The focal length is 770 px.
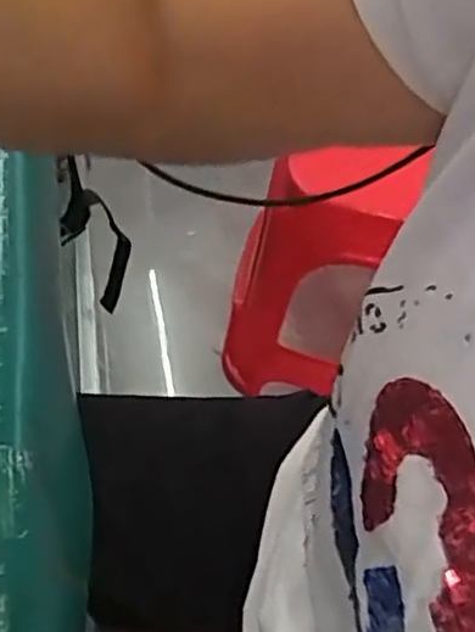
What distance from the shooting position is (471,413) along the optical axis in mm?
249

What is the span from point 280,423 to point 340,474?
27.9 cm

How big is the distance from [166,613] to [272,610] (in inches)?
7.89

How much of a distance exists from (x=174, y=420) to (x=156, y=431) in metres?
0.018

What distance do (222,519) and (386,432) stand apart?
1.133 ft

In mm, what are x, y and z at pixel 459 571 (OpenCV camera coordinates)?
(66, 76, 245)

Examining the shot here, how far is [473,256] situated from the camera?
0.259 meters

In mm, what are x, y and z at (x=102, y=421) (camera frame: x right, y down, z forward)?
(-105, 81, 591)

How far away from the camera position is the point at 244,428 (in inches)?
23.81

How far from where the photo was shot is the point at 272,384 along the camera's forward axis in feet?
4.093

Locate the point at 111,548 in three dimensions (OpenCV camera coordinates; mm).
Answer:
(-95, 171, 575)

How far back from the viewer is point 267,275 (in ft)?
3.952

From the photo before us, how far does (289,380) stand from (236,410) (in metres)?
0.619

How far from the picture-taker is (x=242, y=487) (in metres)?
0.605

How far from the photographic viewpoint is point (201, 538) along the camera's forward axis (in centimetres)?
60.0

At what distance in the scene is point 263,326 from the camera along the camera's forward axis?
1239 mm

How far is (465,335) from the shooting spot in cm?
25.6
